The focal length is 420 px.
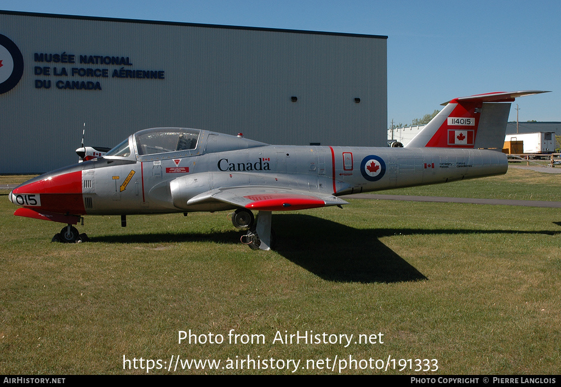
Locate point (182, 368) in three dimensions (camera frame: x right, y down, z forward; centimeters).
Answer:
(-105, 187, 451)

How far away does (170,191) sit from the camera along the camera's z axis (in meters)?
9.62

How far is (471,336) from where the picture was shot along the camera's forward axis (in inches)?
204

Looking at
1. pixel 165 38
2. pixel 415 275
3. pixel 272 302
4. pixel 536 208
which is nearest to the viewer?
pixel 272 302

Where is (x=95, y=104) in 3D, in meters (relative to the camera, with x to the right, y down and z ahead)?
(-16.46, -7.88, 37.38)

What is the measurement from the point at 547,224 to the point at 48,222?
589 inches

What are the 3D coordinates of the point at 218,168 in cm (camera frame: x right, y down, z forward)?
(-144, -57, 978)

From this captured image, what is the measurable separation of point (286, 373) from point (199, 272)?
3512mm

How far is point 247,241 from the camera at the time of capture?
9.31 meters

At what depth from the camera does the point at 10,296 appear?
631 centimetres

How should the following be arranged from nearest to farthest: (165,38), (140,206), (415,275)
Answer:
(415,275) < (140,206) < (165,38)

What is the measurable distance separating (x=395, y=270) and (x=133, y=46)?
3679 cm

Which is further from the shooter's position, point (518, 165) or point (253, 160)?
point (518, 165)

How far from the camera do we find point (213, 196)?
8.79 metres

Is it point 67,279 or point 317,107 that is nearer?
point 67,279

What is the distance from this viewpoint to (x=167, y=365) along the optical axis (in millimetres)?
4559

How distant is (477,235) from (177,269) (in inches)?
296

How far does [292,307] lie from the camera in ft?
20.0

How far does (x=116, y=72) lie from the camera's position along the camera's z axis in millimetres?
37562

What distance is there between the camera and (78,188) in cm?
954

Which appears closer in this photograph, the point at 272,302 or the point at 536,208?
the point at 272,302

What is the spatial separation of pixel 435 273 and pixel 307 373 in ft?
13.3

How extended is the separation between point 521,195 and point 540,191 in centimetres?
271
